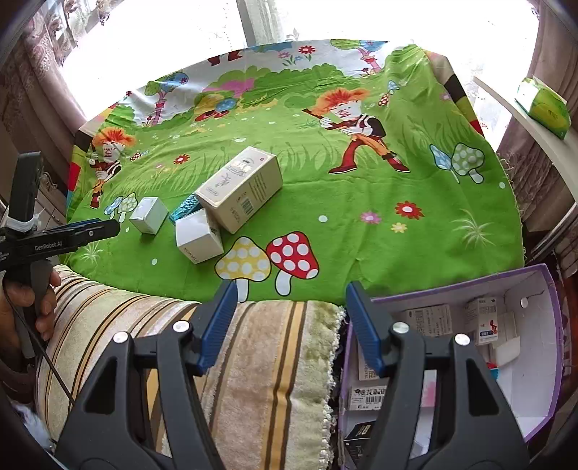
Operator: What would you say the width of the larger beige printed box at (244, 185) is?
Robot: Roughly 6.8 centimetres
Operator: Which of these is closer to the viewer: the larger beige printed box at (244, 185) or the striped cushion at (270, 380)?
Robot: The striped cushion
